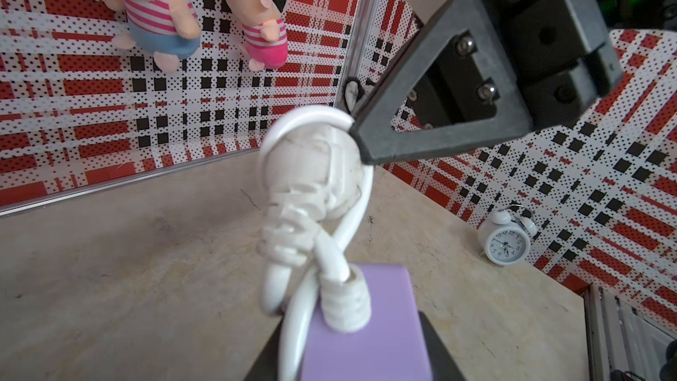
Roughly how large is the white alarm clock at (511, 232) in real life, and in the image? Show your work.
True size ≈ 10.4 cm
Endpoints: (482, 248), (533, 222)
Apparent size = sqrt((533 - 482)^2 + (248 - 222)^2) = 57 px
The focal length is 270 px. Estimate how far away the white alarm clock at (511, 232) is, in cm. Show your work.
Distance from the camera = focal length * true size / apparent size = 270 * 10.4 / 57 = 49.3 cm
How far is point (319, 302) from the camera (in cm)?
7.6
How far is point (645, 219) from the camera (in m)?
0.512
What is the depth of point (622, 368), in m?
0.432
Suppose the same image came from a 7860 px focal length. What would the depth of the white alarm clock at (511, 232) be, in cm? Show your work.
Distance from the camera = focal length * true size / apparent size = 7860 * 10.4 / 57 = 1434.1 cm
